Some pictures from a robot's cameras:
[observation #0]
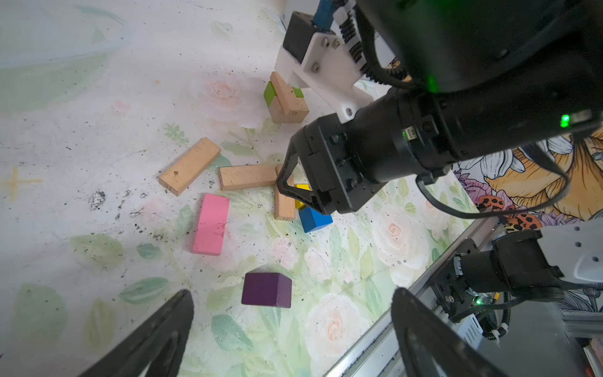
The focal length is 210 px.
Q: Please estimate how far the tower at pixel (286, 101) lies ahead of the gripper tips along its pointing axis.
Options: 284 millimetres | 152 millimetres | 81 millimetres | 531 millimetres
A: 284 millimetres
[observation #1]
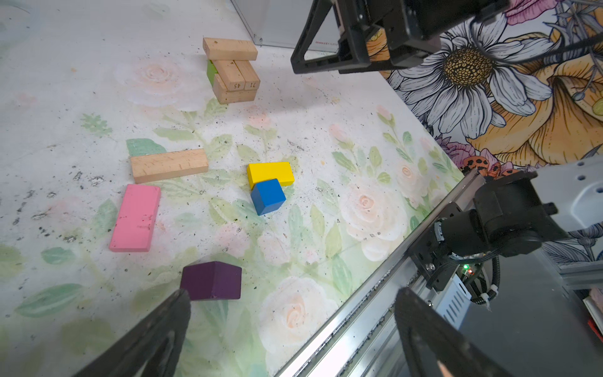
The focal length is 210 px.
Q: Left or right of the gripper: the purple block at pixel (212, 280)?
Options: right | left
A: left
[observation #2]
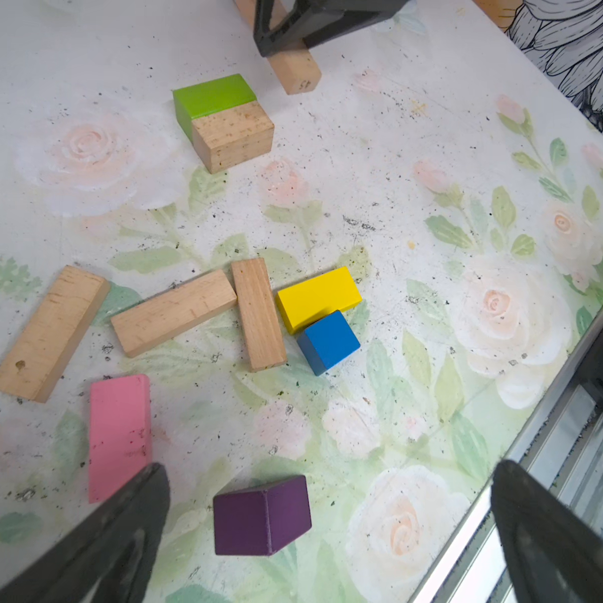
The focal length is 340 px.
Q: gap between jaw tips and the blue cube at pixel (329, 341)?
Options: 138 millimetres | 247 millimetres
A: 138 millimetres
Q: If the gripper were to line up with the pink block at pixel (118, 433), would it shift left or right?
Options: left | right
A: left
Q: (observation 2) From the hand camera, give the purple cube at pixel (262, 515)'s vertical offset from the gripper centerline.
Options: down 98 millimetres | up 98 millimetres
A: down 98 millimetres
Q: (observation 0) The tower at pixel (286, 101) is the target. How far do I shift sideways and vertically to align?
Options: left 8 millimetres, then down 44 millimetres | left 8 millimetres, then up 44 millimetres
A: left 8 millimetres, then up 44 millimetres
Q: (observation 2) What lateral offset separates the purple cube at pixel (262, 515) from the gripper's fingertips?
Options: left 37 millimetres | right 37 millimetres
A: left 37 millimetres
